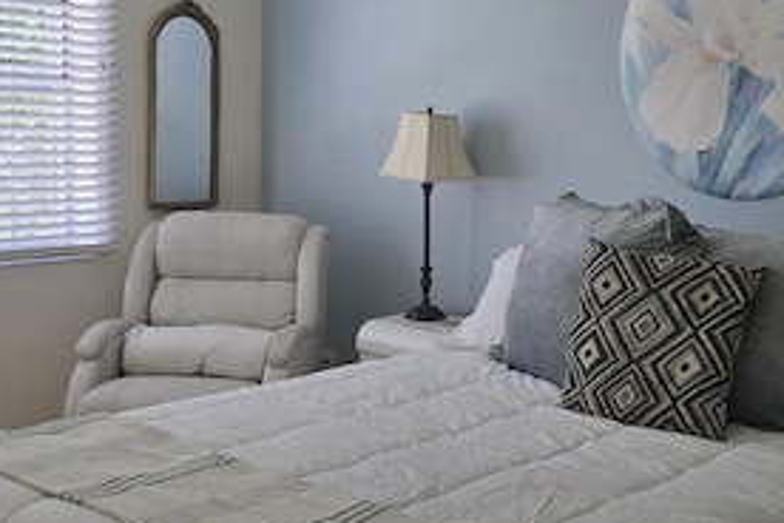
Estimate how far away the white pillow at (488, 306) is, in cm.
364.6
